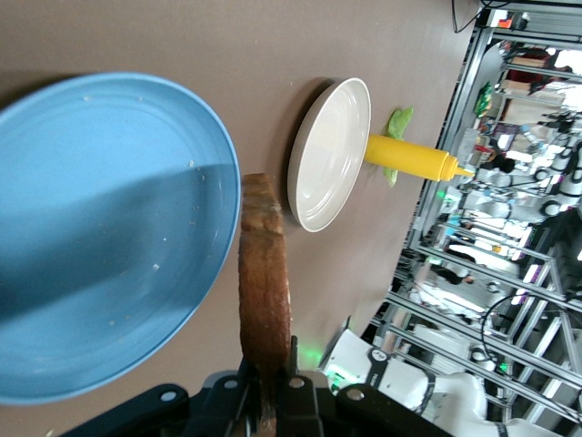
how far between the plate at 100,237 and the spot at 265,300
=> About 13.7 centimetres apart.
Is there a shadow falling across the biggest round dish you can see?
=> Yes, a dark shadow stretches across it.
Distance of point 65,136 relative to point 76,155?
=> That's roughly 1.1 centimetres.
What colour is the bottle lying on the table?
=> The bottle is yellow.
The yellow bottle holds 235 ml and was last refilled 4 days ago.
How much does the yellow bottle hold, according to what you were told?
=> 235 ml
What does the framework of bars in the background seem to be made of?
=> Metal, likely aluminium
Is it the case that the plate at 100,237 lies farther from the camera than the spot at 265,300?
=> yes
